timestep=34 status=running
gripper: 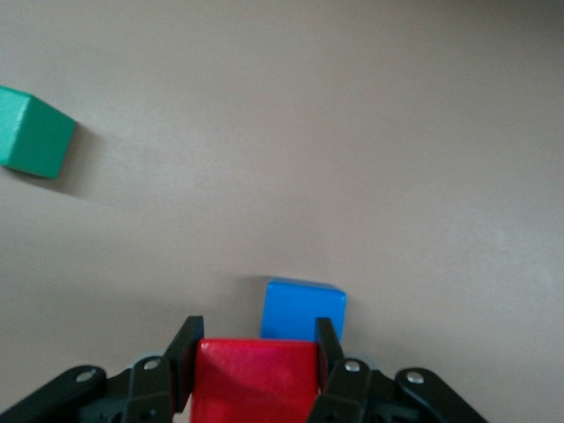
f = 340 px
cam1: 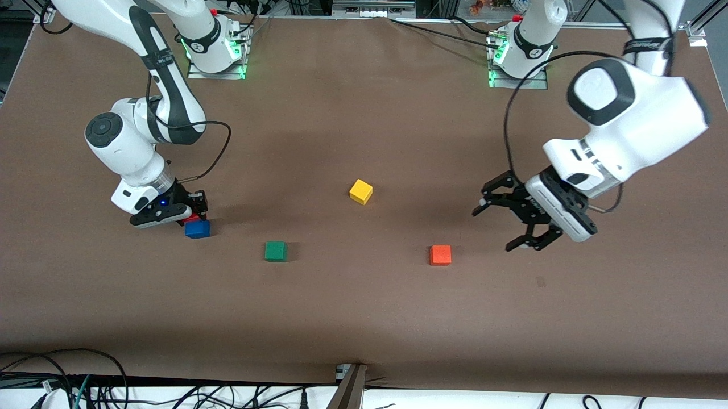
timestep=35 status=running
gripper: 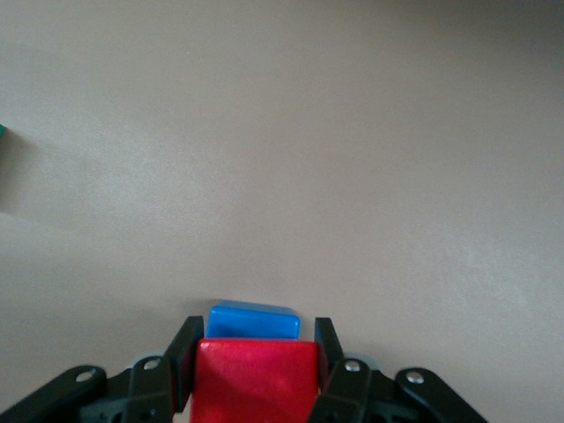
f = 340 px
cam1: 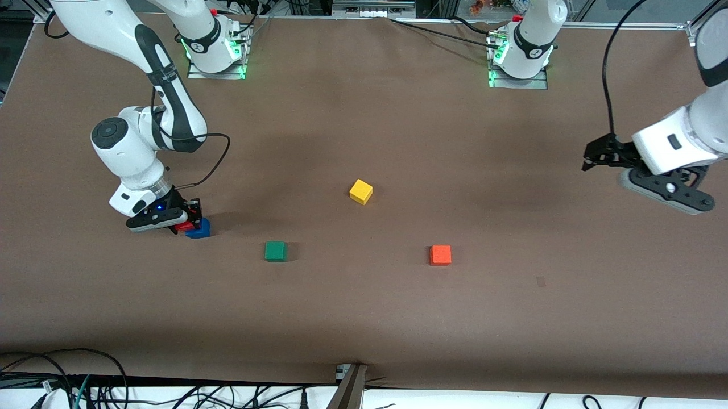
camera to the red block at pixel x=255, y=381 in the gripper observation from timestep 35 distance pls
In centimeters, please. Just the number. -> 14
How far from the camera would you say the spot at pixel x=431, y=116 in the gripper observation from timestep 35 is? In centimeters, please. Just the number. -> 26
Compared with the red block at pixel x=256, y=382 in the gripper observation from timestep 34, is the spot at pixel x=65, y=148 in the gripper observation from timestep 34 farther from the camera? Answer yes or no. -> yes
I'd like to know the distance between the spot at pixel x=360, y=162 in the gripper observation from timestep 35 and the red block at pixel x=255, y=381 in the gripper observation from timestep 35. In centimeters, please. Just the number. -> 17
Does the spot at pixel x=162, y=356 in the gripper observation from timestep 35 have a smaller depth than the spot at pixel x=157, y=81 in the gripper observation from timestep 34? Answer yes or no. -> yes
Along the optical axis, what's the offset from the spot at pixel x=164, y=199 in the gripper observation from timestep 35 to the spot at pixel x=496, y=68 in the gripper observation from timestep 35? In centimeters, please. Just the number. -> 4
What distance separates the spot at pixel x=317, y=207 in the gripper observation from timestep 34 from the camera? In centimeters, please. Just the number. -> 26
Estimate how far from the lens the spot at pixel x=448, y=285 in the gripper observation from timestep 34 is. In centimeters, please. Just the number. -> 26
